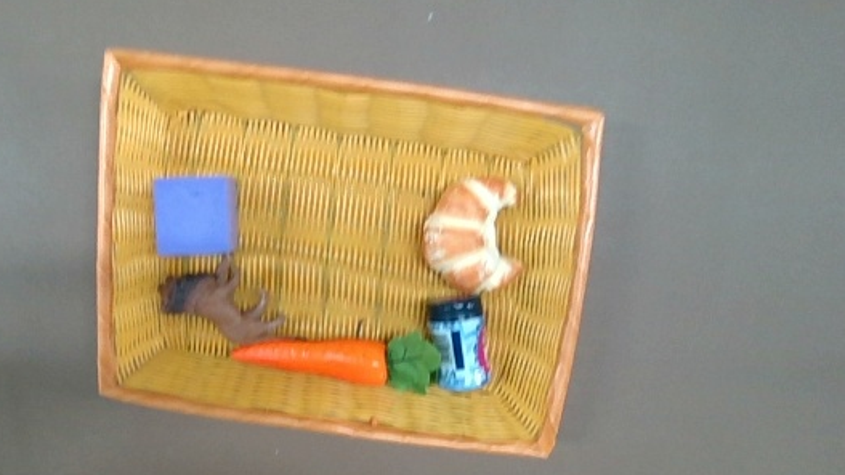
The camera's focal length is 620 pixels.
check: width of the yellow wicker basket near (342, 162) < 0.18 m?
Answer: no
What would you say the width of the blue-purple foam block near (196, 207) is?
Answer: 0.067 m
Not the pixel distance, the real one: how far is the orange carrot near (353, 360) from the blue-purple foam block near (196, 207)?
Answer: 0.187 m
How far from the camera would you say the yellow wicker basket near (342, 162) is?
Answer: 0.547 m
